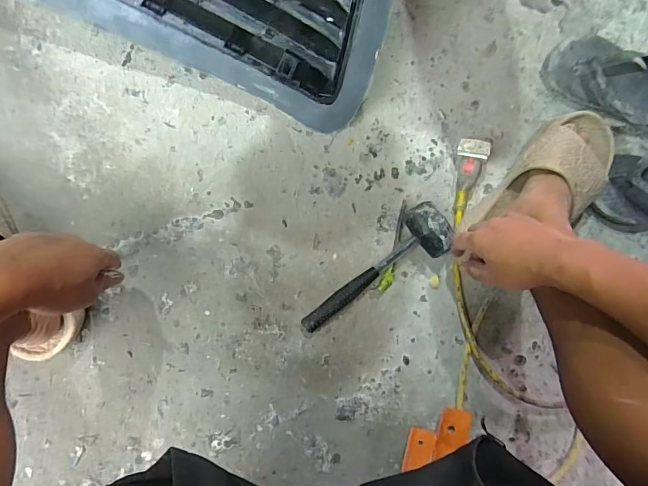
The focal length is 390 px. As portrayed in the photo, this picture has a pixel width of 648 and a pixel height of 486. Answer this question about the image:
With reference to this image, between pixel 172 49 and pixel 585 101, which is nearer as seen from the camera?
pixel 172 49

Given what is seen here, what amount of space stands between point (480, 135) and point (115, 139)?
529 millimetres

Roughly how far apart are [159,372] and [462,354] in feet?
1.390

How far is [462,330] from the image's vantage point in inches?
22.57

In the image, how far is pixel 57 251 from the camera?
0.355 m

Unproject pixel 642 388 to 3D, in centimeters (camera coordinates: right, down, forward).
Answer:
(25.4, 11.6, 31.3)

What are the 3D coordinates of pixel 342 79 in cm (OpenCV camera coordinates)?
(2.4, -21.4, 51.6)

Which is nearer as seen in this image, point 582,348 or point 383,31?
point 582,348

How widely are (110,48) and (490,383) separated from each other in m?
0.722

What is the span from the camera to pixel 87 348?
20.52 inches

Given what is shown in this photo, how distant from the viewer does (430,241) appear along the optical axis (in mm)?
541

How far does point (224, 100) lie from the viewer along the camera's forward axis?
0.565m

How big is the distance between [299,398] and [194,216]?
291 mm

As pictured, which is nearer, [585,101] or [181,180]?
[181,180]

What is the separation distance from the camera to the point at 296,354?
0.551m

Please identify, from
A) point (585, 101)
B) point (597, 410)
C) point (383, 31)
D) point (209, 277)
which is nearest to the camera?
point (597, 410)

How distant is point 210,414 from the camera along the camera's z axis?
534mm

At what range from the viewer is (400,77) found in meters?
0.596

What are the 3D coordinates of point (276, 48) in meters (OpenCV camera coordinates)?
(-0.061, -0.247, 0.503)

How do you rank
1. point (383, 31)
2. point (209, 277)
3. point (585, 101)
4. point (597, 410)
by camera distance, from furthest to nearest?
point (585, 101) → point (209, 277) → point (383, 31) → point (597, 410)

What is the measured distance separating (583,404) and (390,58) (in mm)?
504

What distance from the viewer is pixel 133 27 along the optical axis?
50.9cm

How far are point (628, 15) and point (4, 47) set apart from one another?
36.55 inches
